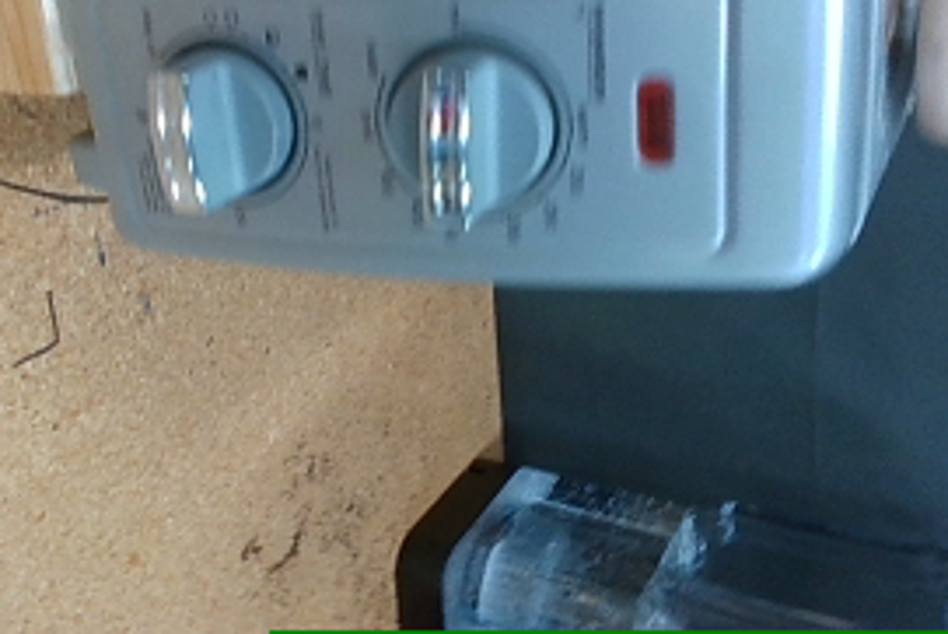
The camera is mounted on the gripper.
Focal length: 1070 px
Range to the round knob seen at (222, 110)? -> Approximately 23.7 cm
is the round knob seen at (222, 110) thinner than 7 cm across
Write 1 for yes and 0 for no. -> 1
